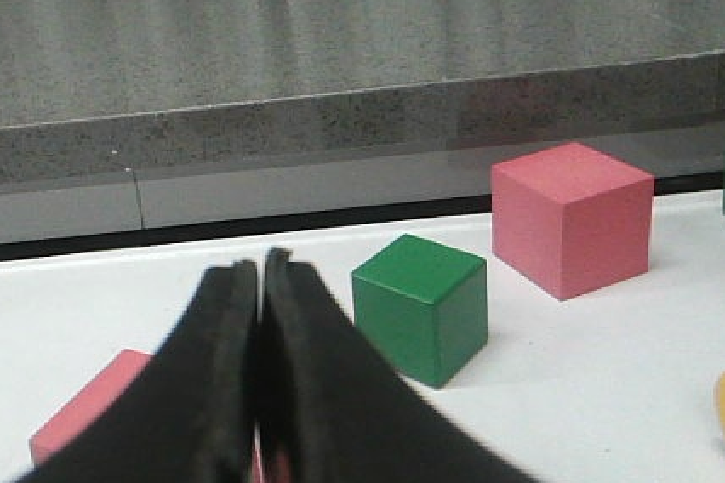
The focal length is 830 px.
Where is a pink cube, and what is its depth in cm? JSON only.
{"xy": [569, 204], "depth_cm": 43.8}
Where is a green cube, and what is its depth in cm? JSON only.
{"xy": [421, 289], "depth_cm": 39.5}
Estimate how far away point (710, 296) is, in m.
0.45
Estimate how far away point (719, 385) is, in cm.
34.1
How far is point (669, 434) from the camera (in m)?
0.36
